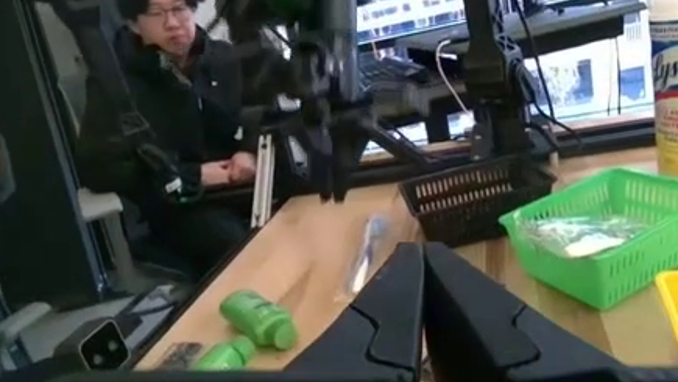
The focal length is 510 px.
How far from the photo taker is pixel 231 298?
1.638 feet

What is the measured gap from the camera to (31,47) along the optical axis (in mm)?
2434

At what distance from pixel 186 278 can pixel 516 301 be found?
163.1 centimetres

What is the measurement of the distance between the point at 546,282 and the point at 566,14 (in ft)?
3.053

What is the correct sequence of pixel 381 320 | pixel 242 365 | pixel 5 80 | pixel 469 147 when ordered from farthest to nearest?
pixel 5 80 → pixel 469 147 → pixel 242 365 → pixel 381 320

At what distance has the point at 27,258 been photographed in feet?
8.670

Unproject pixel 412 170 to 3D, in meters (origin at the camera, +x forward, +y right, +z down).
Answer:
(0.778, 0.115, -0.032)

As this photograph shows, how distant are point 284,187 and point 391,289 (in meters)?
0.753

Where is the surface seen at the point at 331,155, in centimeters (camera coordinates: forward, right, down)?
(46.2, -0.6, -3.3)

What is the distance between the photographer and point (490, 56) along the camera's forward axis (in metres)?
0.650

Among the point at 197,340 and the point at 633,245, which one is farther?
the point at 197,340

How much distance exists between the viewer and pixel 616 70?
3045mm

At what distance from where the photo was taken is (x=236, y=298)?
19.50 inches

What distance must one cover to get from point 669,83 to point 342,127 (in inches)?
13.64

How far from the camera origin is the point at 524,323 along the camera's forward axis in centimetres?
6.7

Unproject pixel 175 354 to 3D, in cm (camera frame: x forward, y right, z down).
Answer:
(47.6, -14.6, 14.7)

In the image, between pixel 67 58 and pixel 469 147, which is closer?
pixel 469 147

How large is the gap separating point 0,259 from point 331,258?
2664mm

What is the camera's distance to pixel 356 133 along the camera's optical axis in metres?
0.471

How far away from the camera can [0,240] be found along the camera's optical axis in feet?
8.647

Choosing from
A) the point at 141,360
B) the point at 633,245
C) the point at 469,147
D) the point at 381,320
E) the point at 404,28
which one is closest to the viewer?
the point at 381,320

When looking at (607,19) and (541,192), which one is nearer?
(541,192)

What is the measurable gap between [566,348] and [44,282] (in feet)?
9.961
